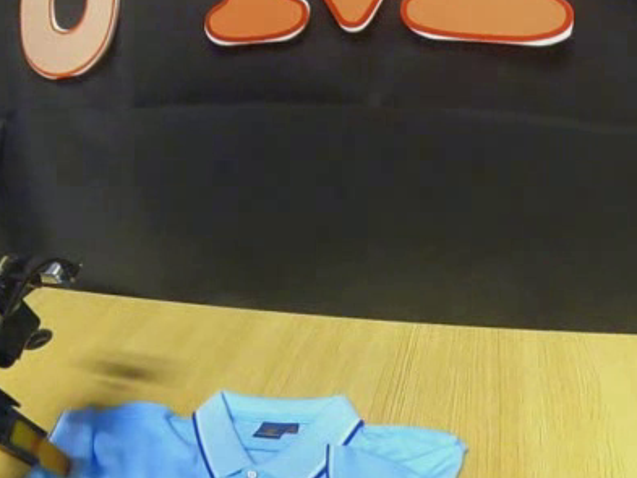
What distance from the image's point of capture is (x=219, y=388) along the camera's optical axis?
51.9 cm

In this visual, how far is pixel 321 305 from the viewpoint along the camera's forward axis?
2.042ft

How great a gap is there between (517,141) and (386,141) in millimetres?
123

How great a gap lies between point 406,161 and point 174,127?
0.865 feet

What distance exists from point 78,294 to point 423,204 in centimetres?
56.8

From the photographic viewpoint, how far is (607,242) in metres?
0.46

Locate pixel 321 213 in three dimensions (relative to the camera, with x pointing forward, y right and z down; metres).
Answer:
(0.553, 0.003, -0.031)

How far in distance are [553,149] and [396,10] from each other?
0.20m

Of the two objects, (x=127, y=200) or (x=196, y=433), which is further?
(x=127, y=200)

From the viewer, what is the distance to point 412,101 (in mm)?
457

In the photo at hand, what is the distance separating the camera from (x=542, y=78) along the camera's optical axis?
40.2 cm

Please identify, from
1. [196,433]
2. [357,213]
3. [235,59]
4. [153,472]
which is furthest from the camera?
[357,213]

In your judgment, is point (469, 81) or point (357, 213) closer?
point (469, 81)

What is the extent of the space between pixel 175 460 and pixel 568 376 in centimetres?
39.3

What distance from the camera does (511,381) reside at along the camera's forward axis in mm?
472

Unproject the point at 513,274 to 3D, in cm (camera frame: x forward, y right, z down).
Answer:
(51.8, 20.3, 4.2)

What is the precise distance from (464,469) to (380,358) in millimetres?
184

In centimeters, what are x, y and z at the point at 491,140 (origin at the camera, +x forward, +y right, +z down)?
(44.9, 15.3, -10.5)

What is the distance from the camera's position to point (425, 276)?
0.55m

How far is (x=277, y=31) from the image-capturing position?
1.515 feet

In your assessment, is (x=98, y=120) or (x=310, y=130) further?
(x=98, y=120)

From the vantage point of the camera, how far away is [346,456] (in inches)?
15.56

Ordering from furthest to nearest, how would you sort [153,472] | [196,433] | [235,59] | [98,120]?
[98,120]
[235,59]
[196,433]
[153,472]
